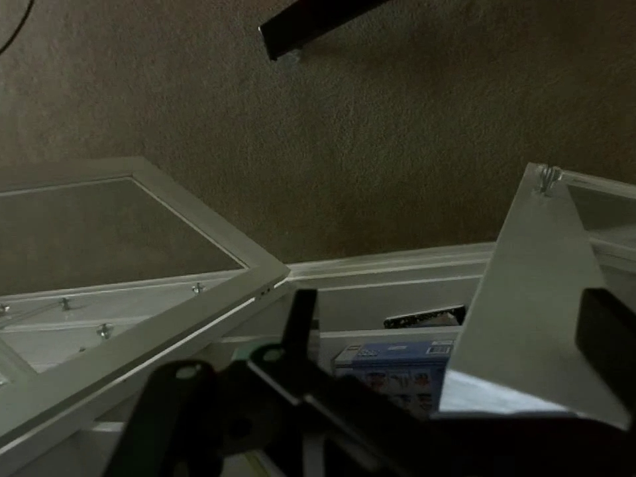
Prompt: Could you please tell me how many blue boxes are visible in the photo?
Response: Just one.

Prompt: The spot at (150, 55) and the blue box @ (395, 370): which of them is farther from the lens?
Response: the spot at (150, 55)

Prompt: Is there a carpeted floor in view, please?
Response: Yes, there is.

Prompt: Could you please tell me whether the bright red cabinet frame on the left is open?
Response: The cabinet frame on the left does look open, but it is white or pale grey rather than bright red.

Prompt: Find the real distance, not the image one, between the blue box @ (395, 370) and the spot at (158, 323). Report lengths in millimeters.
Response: 405 mm

